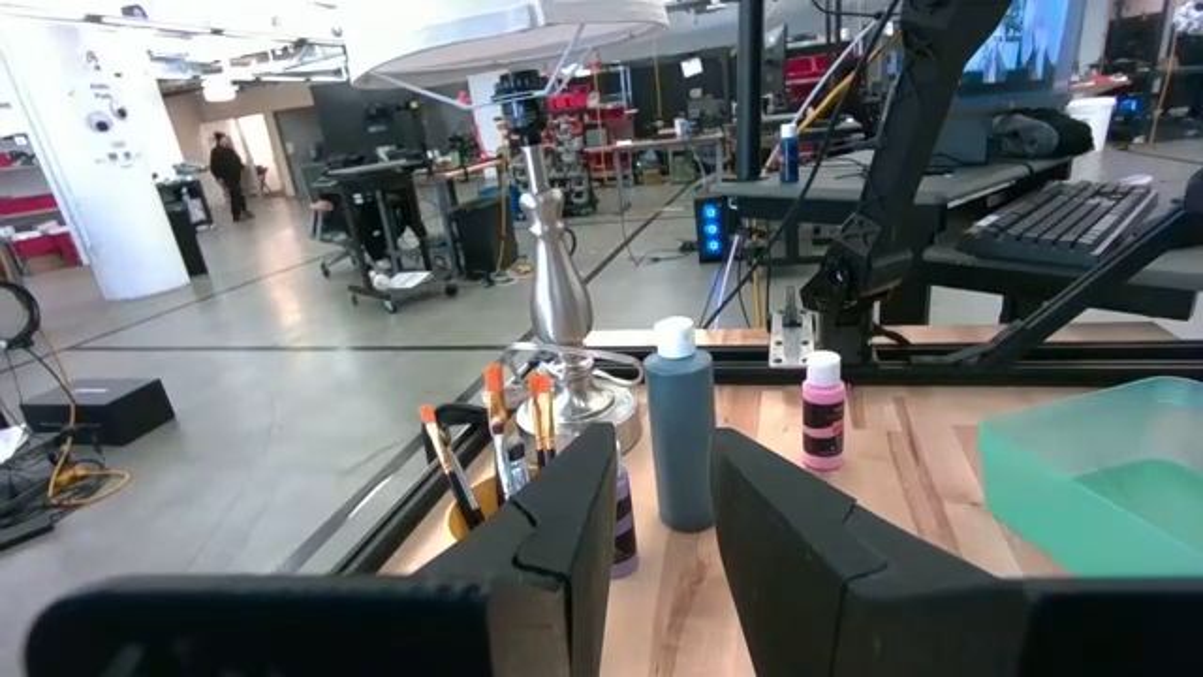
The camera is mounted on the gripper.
the blue bottle at [679, 365] grasp width - 0.046 m
the brush at [461, 489] vs the blue bottle at [679, 365] farther - the blue bottle
